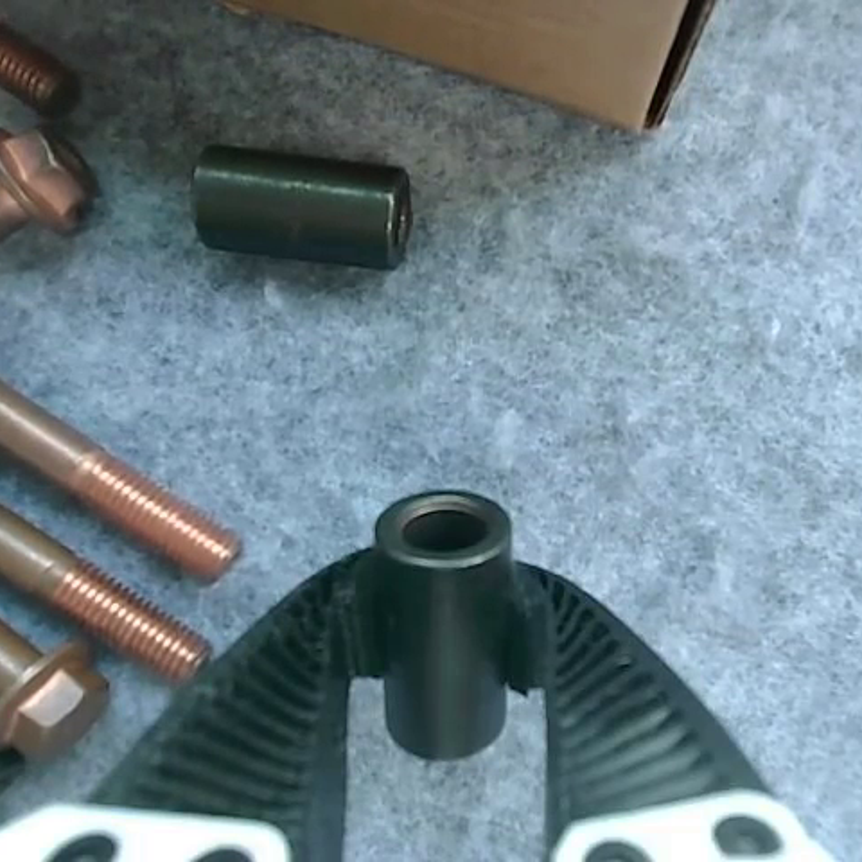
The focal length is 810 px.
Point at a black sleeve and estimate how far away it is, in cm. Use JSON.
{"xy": [440, 634], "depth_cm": 10.7}
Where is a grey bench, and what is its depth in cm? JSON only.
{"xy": [814, 360], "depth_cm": 15.0}
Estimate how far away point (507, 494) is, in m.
0.14
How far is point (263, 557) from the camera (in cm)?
14.2
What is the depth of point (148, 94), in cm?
15.0
